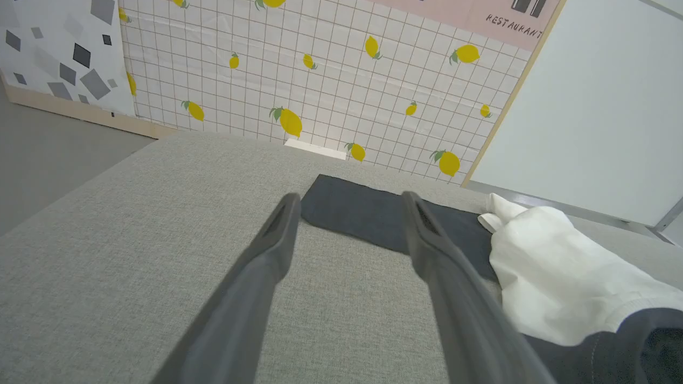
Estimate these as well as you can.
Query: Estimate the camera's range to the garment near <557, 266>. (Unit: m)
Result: 0.253
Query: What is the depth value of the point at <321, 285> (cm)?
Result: 22.3
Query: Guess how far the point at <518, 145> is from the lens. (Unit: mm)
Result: 1105
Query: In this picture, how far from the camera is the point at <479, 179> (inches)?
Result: 47.4
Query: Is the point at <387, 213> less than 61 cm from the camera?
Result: Yes
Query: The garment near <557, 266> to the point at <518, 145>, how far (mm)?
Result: 1044
